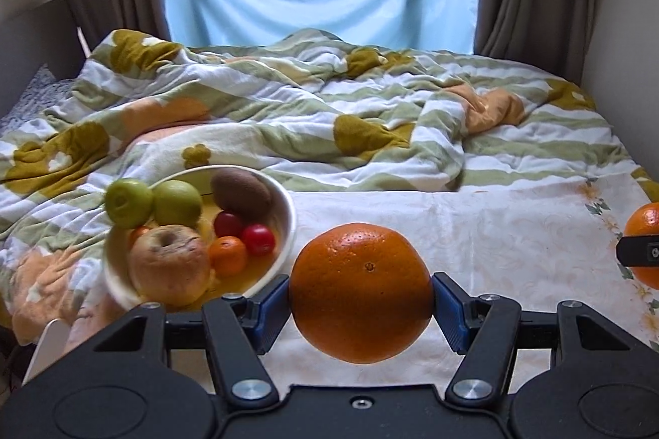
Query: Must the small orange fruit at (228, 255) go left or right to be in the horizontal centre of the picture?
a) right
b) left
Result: a
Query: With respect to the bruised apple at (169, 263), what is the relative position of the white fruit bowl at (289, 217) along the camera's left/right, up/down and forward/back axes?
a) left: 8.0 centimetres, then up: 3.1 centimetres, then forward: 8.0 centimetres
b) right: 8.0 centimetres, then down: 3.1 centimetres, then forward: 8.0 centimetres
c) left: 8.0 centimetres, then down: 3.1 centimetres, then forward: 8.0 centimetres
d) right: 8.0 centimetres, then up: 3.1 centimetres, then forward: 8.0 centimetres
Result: d
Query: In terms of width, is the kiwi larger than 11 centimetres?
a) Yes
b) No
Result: b
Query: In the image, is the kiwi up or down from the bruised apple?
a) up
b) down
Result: a
